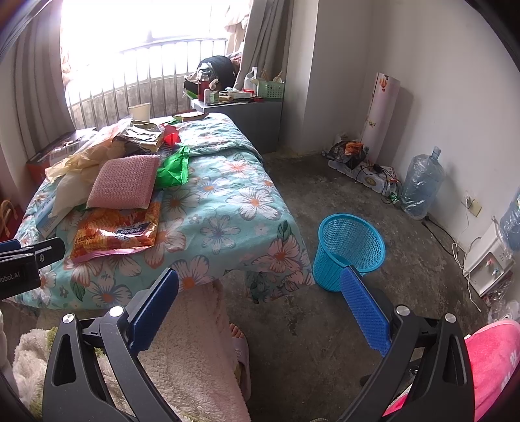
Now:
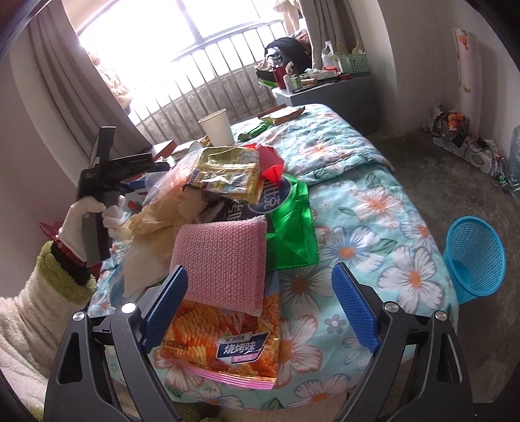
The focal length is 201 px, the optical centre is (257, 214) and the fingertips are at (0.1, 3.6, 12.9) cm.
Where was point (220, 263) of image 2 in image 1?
[129, 175]
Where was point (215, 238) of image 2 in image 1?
[128, 162]
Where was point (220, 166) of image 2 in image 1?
[139, 130]
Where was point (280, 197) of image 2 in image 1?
[172, 152]
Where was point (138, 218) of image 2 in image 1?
[75, 158]
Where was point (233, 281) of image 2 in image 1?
[135, 183]
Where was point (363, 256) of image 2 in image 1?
[219, 189]
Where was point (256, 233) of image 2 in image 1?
[154, 161]
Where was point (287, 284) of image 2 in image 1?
[167, 202]
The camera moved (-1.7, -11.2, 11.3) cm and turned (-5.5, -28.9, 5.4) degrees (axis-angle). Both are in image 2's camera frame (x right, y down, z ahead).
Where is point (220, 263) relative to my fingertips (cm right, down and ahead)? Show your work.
Match in image 1: (129, 175)
Lens distortion: significant, but it mostly cancels in the depth
Corrected for the turn = (129, 175) rotated by (5.5, 28.9, -5.4) degrees = (240, 168)
Parallax in y = 168 - 263 = -95 px
Pixels from centre = 168 - 214 = -46 px
Depth = (focal length × move down - pixels from centre × move ahead) / parallax = (201 × (-11.2) - (-46) × 11.3) / (-95) = (-2251.2 - (-519.8)) / (-95) = -1731.4 / (-95) = 18.2 cm
Right of the camera ≈ -3.5 cm
Down from the camera ≈ 4.6 cm
From the fingertips = (right, down, depth) - fingertips = (-3.5, 4.6, 18.2) - (0.1, 3.6, 12.9) = (-3.6, 1.0, 5.3) cm
Between the fingers? no
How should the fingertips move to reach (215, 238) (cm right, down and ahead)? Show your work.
Match in image 1: (128, 162)
Lens distortion: too large to triangulate
Depth by eye ≈ 18.4 cm
Right of the camera ≈ -4.0 cm
Down from the camera ≈ 2.2 cm
From the fingertips = (right, down, depth) - fingertips = (-4.0, 2.2, 18.4) - (0.1, 3.6, 12.9) = (-4.1, -1.4, 5.5) cm
Between the fingers? no
